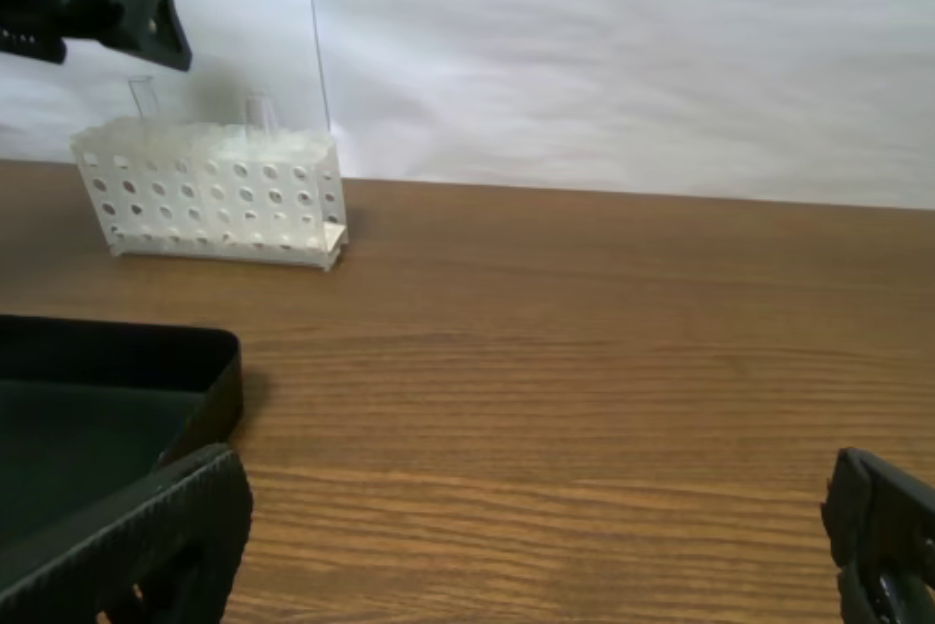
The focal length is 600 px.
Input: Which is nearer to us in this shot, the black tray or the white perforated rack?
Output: the black tray
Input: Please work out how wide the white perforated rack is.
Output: 102 mm, roughly.
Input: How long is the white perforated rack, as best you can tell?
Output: It comes to about 186 mm.
